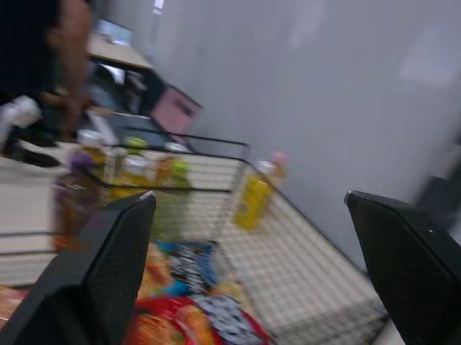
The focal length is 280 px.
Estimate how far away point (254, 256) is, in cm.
53.9
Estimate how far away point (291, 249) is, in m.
0.594
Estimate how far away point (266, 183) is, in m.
0.593
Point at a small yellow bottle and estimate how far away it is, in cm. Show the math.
Position in the image: (256, 193)
Edges: (243, 228), (268, 162)
Span in pixels = √((268 - 243)² + (228 - 162)²) = 71 px
Physical span ≈ 15.4 cm
Distance = focal length · physical span / span in pixels = 280 · 15.4 / 71 = 60.7 cm
